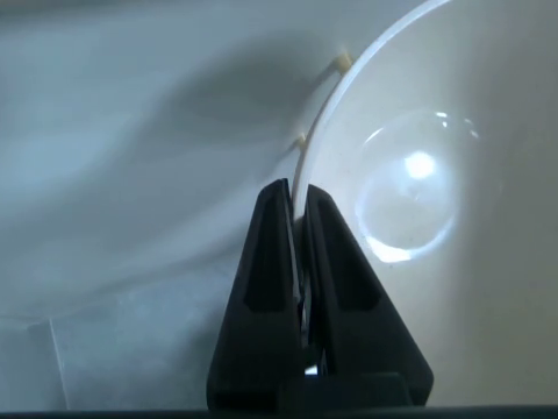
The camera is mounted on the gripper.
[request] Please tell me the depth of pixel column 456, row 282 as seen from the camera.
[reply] The distance from the camera to pixel column 456, row 282 is 17.2cm.
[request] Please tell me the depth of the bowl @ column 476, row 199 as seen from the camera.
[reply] The distance from the camera to the bowl @ column 476, row 199 is 17.3cm.
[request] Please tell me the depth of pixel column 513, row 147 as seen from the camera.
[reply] The distance from the camera to pixel column 513, row 147 is 16.5cm.
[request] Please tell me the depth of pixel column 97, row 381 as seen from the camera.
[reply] The distance from the camera to pixel column 97, row 381 is 72.8cm.
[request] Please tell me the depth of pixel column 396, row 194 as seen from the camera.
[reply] The distance from the camera to pixel column 396, row 194 is 16.5cm.
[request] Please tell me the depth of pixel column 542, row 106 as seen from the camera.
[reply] The distance from the camera to pixel column 542, row 106 is 15.3cm.
